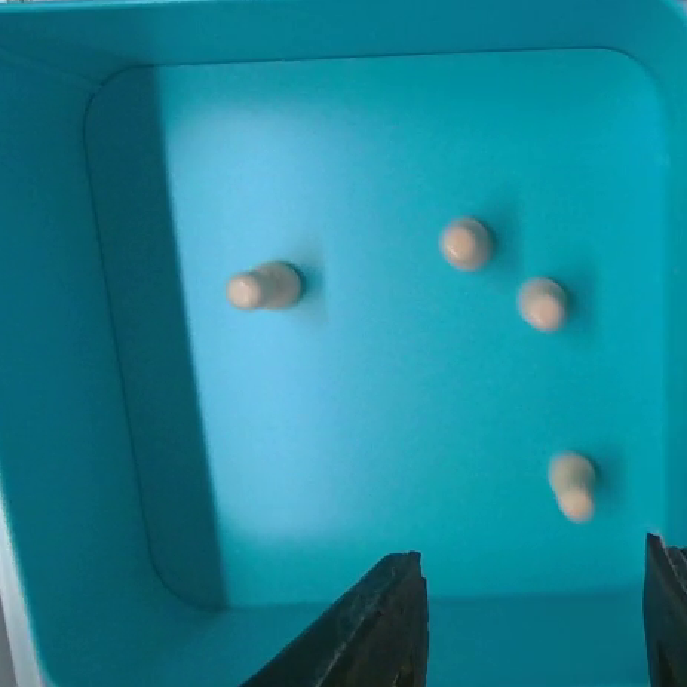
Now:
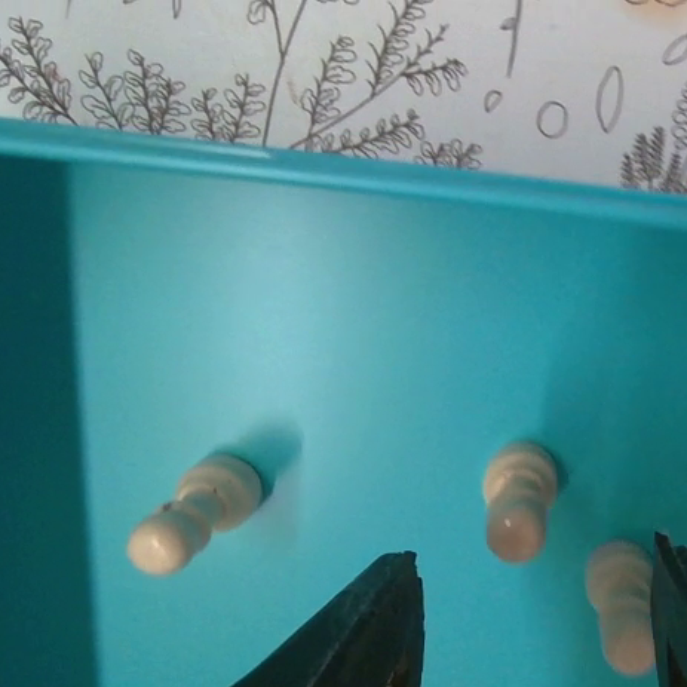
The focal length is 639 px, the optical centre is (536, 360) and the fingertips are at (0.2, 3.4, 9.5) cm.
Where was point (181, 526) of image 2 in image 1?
[256, 278]
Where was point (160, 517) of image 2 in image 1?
[243, 273]
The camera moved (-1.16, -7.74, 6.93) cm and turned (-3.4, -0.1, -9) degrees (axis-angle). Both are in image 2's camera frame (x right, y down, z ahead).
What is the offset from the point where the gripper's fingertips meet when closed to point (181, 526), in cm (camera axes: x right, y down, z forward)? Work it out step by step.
Same point in image 1: (256, 278)
Lens distortion: small
With the camera's turn undone = (256, 278) rotated by (3.4, 0.1, 9) degrees = (274, 196)
Parallax in y = 196 - 526 = -330 px
Pixels from centre = 196 - 360 = -164 px
Depth = (focal length * move down - pixels from centre * move ahead) / parallax = (639 * (-7.74) - (-164) * 6.93) / (-330) = (-4945.86 - (-1136.52)) / (-330) = -3809.34 / (-330) = 11.5 cm
Right of the camera = (x - centre x) * depth / focal length = (181 - 536) * 11.5 / 639 = -6.4 cm
Down from the camera = (y - centre y) * depth / focal length = (526 - 360) * 11.5 / 639 = 3.0 cm
Offset = (right, down, depth) - fingertips = (-6.4, 3.0, 11.5) - (0.2, 3.4, 9.5) = (-6.6, -0.4, 2.0) cm
Between the fingers? no
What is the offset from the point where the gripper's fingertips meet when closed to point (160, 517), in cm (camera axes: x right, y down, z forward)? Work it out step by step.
Same point in image 1: (243, 273)
Lens distortion: small
With the camera's turn undone = (243, 273) rotated by (3.4, 0.1, 9) degrees = (261, 189)
Parallax in y = 189 - 517 = -328 px
Pixels from centre = 189 - 360 = -171 px
Depth = (focal length * move down - pixels from centre * move ahead) / parallax = (639 * (-7.74) - (-171) * 6.93) / (-328) = (-4945.86 - (-1185.03)) / (-328) = -3760.83 / (-328) = 11.5 cm
Right of the camera = (x - centre x) * depth / focal length = (160 - 536) * 11.5 / 639 = -6.8 cm
Down from the camera = (y - centre y) * depth / focal length = (517 - 360) * 11.5 / 639 = 2.8 cm
Offset = (right, down, depth) - fingertips = (-6.8, 2.8, 11.5) - (0.2, 3.4, 9.5) = (-7.0, -0.6, 2.0) cm
Between the fingers? no
